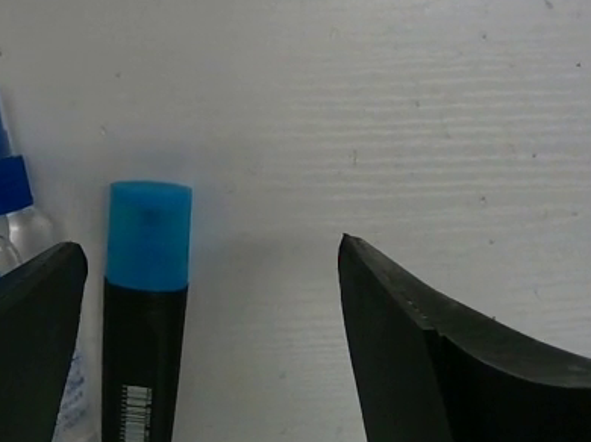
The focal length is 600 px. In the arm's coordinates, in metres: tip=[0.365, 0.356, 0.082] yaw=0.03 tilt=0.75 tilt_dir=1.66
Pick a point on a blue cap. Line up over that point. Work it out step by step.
Blue cap: pixel (149, 223)
Where the gripper would land: (225, 213)
Gap right in the picture ≈ -0.023 m
Gap up in the picture ≈ 0.000 m
Picture right, in the arm's axes = (cos(yaw), sin(yaw)) = (cos(0.03), sin(0.03)) = (1.000, 0.030)
Picture up, in the arm's axes = (-sin(yaw), cos(yaw)) = (-0.030, 1.000)
Move = gap right · picture right + gap up · picture up = -0.023 · (1.000, 0.030) + 0.000 · (-0.030, 1.000) = (-0.023, -0.001) m
Target = tip + move = (0.365, 0.356) + (-0.023, -0.001) = (0.342, 0.355) m
Distance to move = √((-0.023)² + (-0.001)²) = 0.023 m
Already lined up (within 0.02 m)? 0.023 ≥ 0.02, so no
